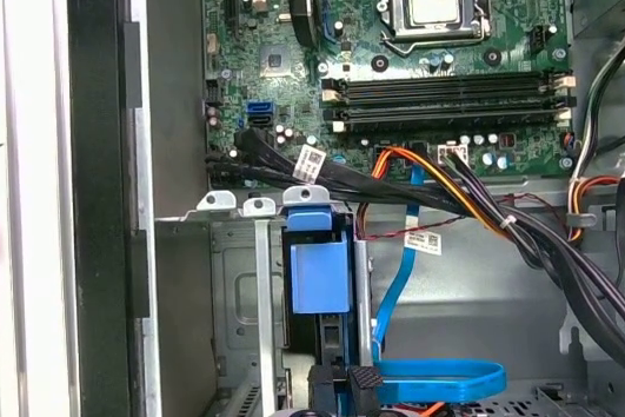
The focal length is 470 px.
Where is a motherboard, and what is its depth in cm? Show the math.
Position in the image: (363, 37)
Endpoints: (206, 48), (567, 48)
Span in pixels = 567 - 206 = 361 px
True span ~ 24.4 cm
Distance from the camera = focal length * true span / span in pixels = 470 * 24.4 / 361 = 31.8 cm
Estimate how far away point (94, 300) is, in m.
0.16
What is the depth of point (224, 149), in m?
0.32
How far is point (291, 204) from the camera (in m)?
0.18
